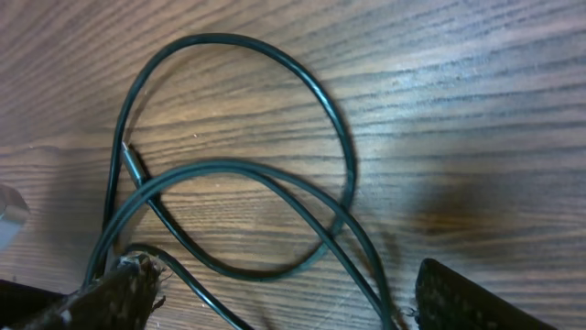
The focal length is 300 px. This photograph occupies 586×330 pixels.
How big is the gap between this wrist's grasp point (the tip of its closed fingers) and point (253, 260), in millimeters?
68

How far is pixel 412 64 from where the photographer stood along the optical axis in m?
0.121

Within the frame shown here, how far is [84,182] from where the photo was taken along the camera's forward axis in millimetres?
212

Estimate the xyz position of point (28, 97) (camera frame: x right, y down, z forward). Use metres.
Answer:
(-0.209, -0.053, 0.235)

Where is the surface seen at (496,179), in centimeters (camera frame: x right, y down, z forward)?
(7.8, 0.6, 11.1)

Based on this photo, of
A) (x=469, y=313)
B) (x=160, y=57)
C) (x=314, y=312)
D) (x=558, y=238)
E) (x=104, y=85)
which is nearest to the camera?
(x=469, y=313)

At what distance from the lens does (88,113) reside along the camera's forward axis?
0.676ft

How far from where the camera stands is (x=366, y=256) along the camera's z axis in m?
0.133

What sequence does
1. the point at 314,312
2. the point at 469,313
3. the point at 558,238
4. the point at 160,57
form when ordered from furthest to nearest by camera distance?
the point at 160,57, the point at 314,312, the point at 558,238, the point at 469,313

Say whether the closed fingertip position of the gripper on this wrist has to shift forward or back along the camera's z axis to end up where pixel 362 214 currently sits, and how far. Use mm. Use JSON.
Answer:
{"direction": "forward", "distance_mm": 38}

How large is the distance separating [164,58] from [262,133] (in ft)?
0.258

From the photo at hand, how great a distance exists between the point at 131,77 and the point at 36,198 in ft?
0.470

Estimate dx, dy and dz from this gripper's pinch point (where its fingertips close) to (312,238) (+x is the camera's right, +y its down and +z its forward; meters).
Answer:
(0.011, 0.001, 0.048)

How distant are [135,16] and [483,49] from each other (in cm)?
19.0

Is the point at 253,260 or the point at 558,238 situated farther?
the point at 253,260

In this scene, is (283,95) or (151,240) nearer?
(283,95)

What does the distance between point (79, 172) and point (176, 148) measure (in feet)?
0.314

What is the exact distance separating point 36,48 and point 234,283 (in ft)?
0.777

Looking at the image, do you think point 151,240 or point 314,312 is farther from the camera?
point 151,240

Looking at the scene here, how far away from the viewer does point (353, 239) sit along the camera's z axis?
0.135 m

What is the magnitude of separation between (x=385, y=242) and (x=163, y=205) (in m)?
0.130

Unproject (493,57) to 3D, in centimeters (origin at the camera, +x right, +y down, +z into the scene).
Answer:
(7.6, -4.0, 11.0)

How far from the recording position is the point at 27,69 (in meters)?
0.234

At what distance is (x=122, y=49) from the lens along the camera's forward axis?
189 millimetres

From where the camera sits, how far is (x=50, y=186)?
22.9 cm

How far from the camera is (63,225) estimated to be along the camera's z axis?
0.225 meters

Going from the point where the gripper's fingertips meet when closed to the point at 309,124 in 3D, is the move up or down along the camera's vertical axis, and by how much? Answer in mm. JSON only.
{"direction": "up", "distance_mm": 53}
